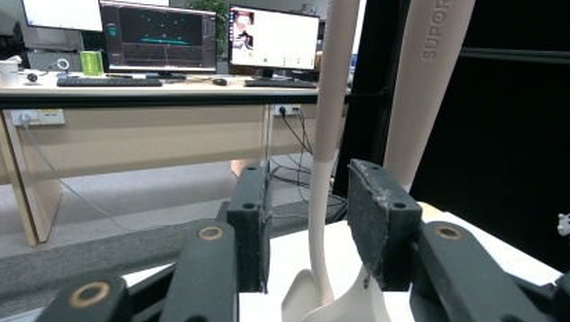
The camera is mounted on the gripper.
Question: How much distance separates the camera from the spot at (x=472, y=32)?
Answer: Approx. 1.219m.

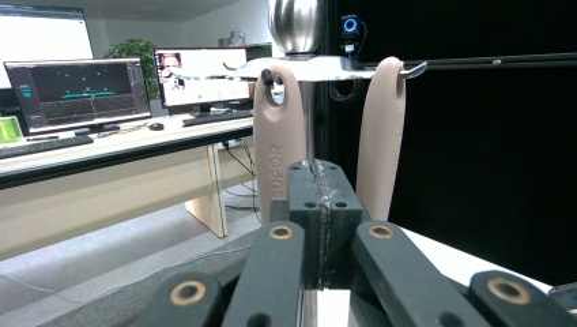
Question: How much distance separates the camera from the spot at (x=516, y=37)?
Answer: Approx. 0.988m.

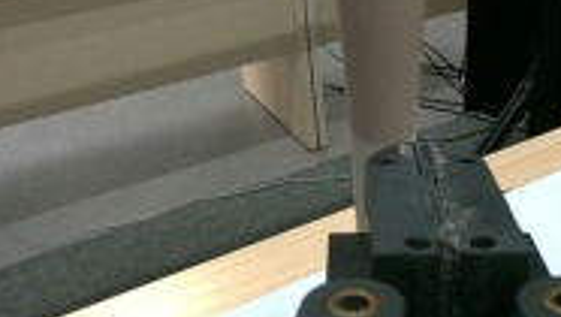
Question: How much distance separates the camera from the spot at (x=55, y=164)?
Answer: Approx. 2.202m.

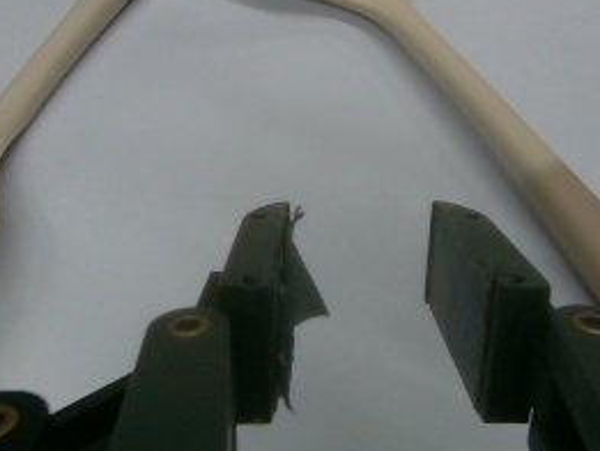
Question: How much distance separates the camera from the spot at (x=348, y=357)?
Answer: Approx. 0.153m.

